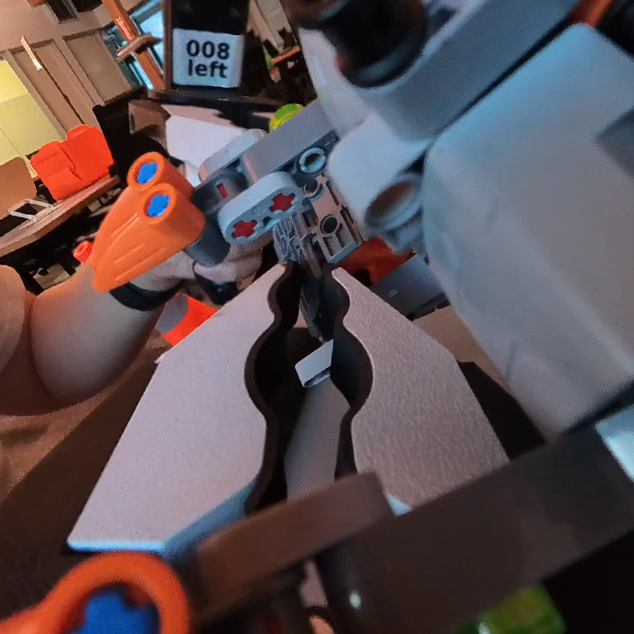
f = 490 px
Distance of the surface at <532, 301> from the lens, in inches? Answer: About 1.6 in from the camera.
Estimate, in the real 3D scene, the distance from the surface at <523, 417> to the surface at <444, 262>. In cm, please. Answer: Around 3.5 cm, point to point.
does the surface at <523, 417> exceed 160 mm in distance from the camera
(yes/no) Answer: no
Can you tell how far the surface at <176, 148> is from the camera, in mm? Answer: 194 mm from the camera.
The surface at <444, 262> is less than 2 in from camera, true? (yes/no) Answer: no
